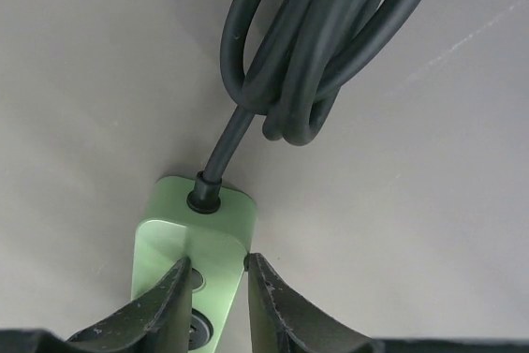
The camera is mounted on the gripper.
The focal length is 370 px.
> how far left-right is the green power strip relative to the hand
0.7 in to the left
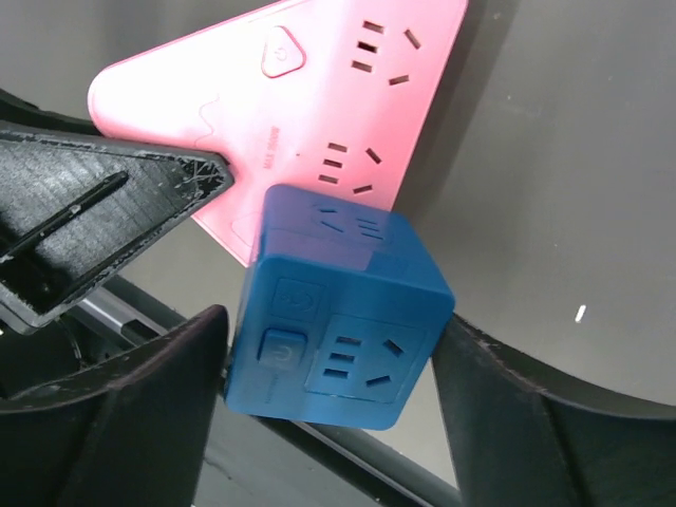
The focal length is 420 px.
> how far left-right is the blue plug relative to the hand
0.2 in to the right
